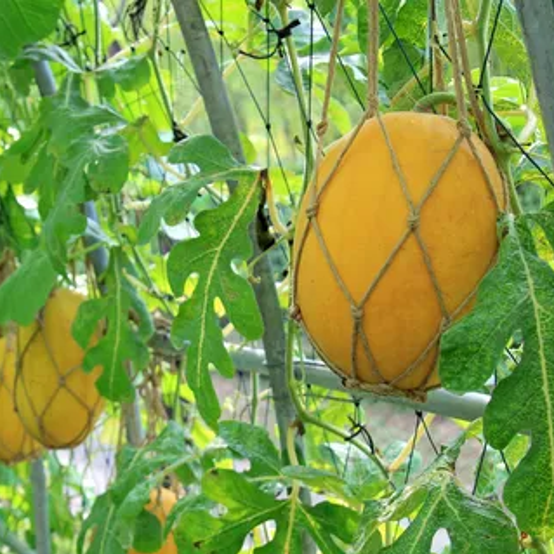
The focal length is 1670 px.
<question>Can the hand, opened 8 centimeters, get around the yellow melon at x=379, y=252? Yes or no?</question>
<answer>no</answer>
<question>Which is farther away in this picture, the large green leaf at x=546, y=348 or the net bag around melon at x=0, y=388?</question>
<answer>the net bag around melon</answer>
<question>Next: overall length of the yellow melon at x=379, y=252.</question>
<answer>24 centimeters</answer>
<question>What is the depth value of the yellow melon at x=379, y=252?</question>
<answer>141 centimeters</answer>
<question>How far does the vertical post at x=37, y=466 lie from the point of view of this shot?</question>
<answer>258 centimeters</answer>
